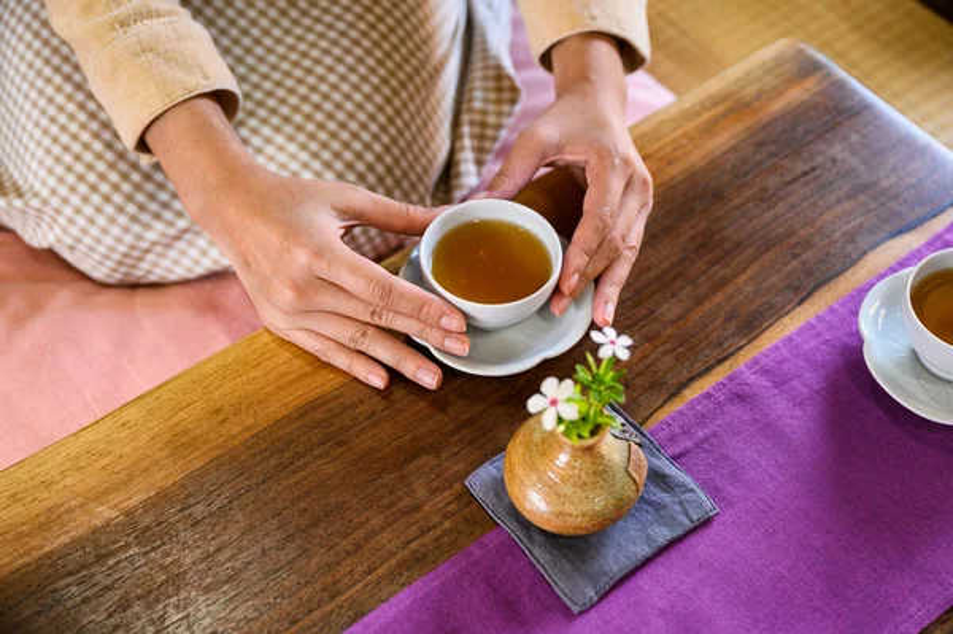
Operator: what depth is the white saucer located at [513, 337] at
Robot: 80.0 centimetres.
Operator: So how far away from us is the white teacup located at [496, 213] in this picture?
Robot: 80.9 centimetres.
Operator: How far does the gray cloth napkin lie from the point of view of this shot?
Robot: 73.6 centimetres.
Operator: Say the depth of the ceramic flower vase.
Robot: 69.8 centimetres.
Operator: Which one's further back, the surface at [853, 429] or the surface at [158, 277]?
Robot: The surface at [158, 277].
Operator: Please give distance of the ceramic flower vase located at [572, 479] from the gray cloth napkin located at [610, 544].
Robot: 6.0 centimetres.
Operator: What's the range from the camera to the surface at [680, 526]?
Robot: 74.2 centimetres.
